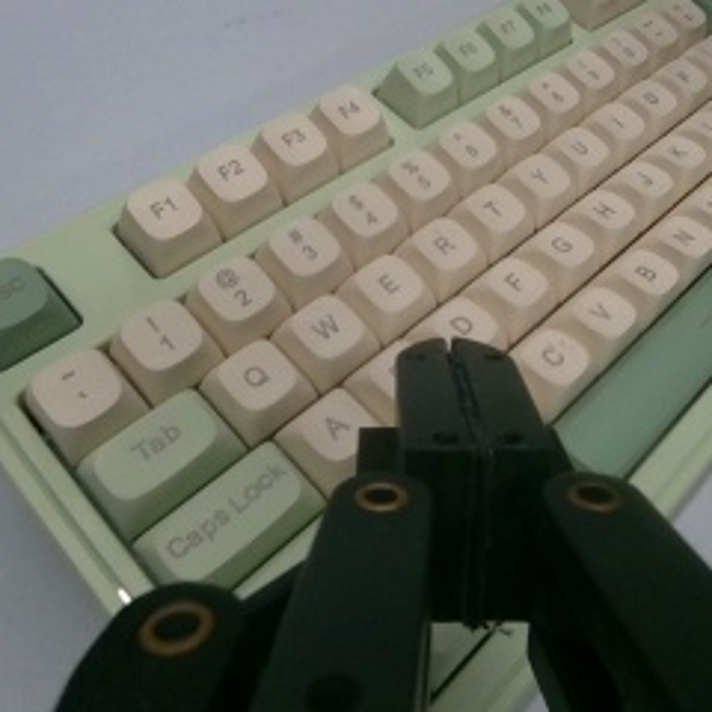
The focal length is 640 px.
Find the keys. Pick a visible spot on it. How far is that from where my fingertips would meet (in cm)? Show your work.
Where the fingertips would meet: pixel (438, 393), depth ≈ 11.2 cm
Keys: pixel (390, 289), depth ≈ 14.7 cm
Forward = object depth - fingertip depth = 14.7 - 11.2 = 3.5 cm
Right of the fingertips ≈ -0.8 cm
Down from the fingertips ≈ -2.2 cm
Distance = √(forward² + right² + down²) = √(3.5² + (-0.8)² + (-2.2)²) = 4.2 cm
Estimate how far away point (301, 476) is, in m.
0.123
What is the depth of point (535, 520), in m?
0.072
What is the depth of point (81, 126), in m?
0.215
